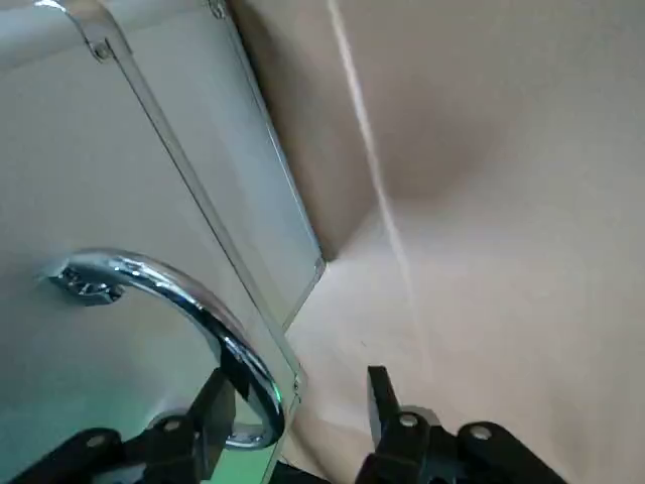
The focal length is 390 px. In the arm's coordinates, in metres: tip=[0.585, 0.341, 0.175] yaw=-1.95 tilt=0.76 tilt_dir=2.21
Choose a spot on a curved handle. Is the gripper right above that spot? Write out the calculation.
Curved handle: pixel (171, 292)
Going straight down, the gripper lands at: (302, 380)
Gap right in the picture ≈ -0.038 m
Gap up in the picture ≈ 0.049 m
Picture right, in the arm's axes = (cos(yaw), sin(yaw)) = (cos(-1.95), sin(-1.95)) = (-0.370, -0.929)
Picture up, in the arm's axes = (-sin(yaw), cos(yaw)) = (0.929, -0.370)
Move = gap right · picture right + gap up · picture up = -0.038 · (-0.370, -0.929) + 0.049 · (0.929, -0.370) = (0.060, 0.017) m
New position = tip + move = (0.585, 0.341) + (0.060, 0.017) = (0.645, 0.358) m
Length of the move = √(0.060² + 0.017²) = 0.062 m
Lined up (within 0.02 m)? 0.062 ≥ 0.02, so no
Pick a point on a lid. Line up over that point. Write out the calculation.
Lid: pixel (121, 202)
Going straight down, the gripper lands at: (302, 380)
Gap right in the picture ≈ -0.117 m
Gap up in the picture ≈ 0.031 m
Picture right, in the arm's axes = (cos(yaw), sin(yaw)) = (cos(-1.95), sin(-1.95)) = (-0.370, -0.929)
Picture up, in the arm's axes = (-sin(yaw), cos(yaw)) = (0.929, -0.370)
Move = gap right · picture right + gap up · picture up = -0.117 · (-0.370, -0.929) + 0.031 · (0.929, -0.370) = (0.072, 0.097) m
New position = tip + move = (0.585, 0.341) + (0.072, 0.097) = (0.657, 0.438) m
Length of the move = √(0.072² + 0.097²) = 0.121 m
Lined up already (within 0.02 m)? 0.121 ≥ 0.02, so no
